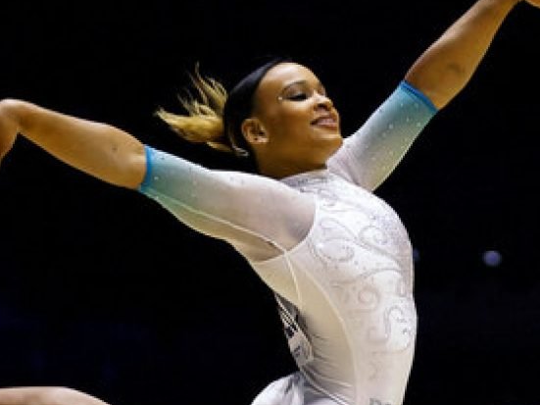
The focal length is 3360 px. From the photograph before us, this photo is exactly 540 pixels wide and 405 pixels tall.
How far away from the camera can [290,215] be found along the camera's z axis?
25.1ft

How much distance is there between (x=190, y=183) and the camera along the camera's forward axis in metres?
7.45

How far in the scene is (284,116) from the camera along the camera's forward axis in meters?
8.27

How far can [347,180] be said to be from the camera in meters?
8.42

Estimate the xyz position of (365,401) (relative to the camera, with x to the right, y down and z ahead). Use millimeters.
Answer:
(218, 456, 7697)

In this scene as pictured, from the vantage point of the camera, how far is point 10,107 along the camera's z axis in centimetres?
717

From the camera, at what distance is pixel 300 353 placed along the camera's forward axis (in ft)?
26.0

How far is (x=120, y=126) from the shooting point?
51.6ft

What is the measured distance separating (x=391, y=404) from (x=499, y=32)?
863 cm

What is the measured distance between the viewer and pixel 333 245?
25.2 feet

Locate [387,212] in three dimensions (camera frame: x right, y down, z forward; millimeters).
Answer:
(284, 24, 8116)

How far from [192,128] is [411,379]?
8108 millimetres

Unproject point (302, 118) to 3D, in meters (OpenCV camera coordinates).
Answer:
(0.08, -0.21, 8.26)

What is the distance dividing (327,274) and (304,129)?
70cm

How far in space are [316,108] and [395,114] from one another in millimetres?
456

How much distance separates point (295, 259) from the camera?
7651 mm
